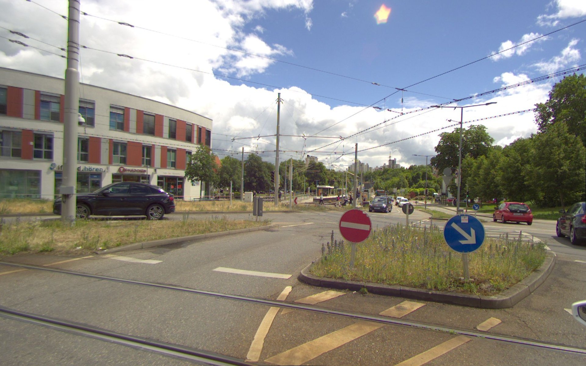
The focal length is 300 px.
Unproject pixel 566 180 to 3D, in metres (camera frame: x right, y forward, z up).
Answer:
(25.55, 28.36, 0.40)

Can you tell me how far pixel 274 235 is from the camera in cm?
1063

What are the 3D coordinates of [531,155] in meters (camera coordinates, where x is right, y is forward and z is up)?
(24.23, 30.78, 2.96)

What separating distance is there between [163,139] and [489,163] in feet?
160

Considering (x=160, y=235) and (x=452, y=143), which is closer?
(x=160, y=235)

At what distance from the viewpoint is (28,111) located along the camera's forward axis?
101ft

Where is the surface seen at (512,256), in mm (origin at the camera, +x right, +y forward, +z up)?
(4254, 5891, -1335)

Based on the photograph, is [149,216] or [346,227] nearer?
[346,227]

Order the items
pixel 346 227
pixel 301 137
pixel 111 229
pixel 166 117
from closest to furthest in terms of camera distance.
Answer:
pixel 346 227
pixel 111 229
pixel 301 137
pixel 166 117

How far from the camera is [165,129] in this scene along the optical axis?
41730 millimetres

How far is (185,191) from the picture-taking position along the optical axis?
45.3 meters

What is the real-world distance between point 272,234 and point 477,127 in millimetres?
76243

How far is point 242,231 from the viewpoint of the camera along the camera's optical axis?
10.6 metres

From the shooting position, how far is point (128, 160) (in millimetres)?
37431

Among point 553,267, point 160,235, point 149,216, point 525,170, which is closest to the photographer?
point 553,267

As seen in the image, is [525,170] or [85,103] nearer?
[525,170]

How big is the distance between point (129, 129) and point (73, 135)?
104ft

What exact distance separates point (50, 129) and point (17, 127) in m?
2.58

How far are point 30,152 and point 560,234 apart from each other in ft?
139

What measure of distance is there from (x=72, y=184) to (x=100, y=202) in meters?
3.50

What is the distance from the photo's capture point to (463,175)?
2514 inches

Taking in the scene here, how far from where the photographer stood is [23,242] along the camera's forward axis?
275 inches

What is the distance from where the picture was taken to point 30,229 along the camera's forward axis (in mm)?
9014
